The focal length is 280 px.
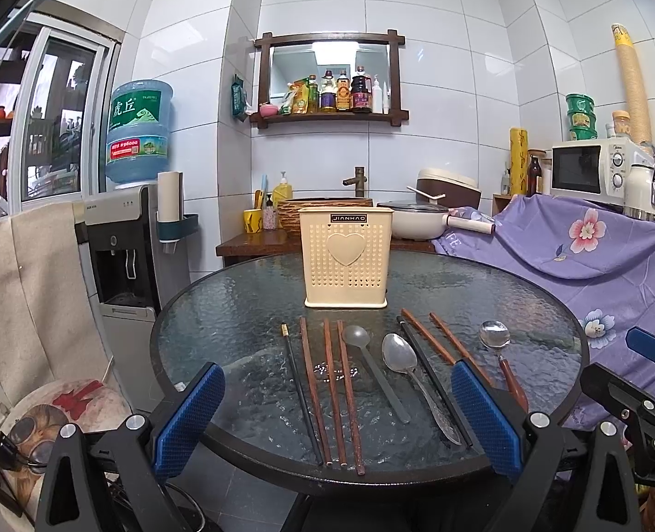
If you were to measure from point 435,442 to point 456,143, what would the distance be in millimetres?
1460

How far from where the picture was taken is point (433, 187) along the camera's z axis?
1.115m

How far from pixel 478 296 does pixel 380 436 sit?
385 mm

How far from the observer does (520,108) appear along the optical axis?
114.5 cm

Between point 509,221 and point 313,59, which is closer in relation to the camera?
point 509,221

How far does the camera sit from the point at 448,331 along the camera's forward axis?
1.143 feet

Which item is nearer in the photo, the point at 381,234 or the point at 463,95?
the point at 381,234

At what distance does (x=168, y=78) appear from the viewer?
0.872 meters

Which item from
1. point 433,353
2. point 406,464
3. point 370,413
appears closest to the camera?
point 406,464

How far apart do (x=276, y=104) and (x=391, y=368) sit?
1409mm

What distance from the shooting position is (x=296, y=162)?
4.418 feet

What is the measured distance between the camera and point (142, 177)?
82.5cm

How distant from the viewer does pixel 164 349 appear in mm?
321

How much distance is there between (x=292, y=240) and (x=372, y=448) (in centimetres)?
89.2

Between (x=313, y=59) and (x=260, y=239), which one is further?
(x=313, y=59)

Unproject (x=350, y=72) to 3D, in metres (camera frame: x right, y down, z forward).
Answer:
(0.105, -0.979, 1.183)

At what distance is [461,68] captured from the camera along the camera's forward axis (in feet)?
3.732

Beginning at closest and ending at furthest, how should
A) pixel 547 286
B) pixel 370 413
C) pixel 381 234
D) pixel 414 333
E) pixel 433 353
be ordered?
pixel 370 413
pixel 433 353
pixel 414 333
pixel 381 234
pixel 547 286

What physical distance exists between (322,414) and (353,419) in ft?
0.091

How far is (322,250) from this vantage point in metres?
0.429

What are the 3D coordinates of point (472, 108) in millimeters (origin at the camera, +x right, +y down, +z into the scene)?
(761, -861, 1201)

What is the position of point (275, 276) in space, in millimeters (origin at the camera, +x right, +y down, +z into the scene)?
(-116, 23, 626)

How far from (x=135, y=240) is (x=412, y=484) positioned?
3.184 ft
